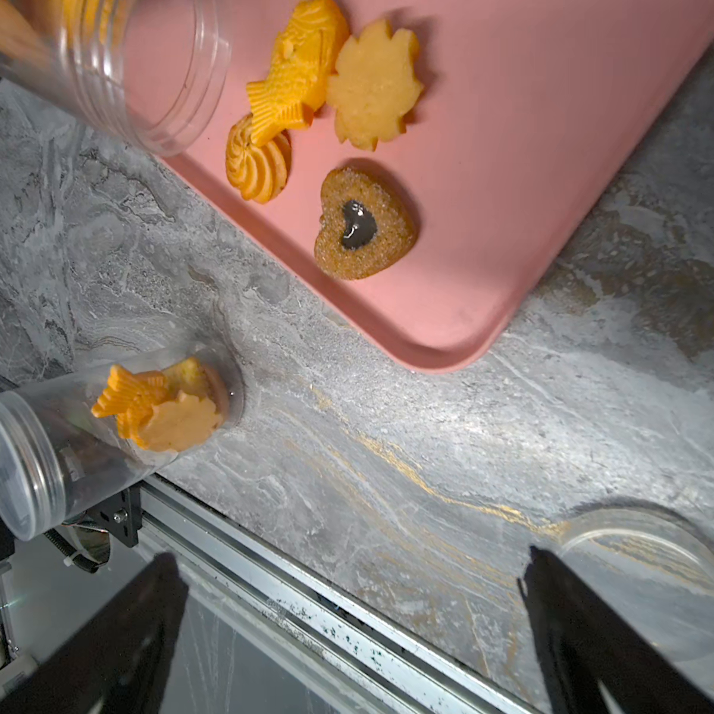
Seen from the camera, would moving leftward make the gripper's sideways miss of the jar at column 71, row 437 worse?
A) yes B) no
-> B)
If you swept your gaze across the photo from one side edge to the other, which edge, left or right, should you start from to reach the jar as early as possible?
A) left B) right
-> A)
